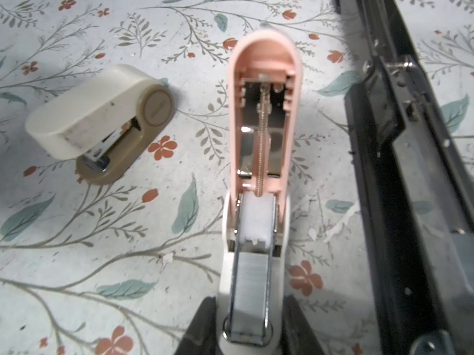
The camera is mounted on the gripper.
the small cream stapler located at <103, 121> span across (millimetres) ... 57
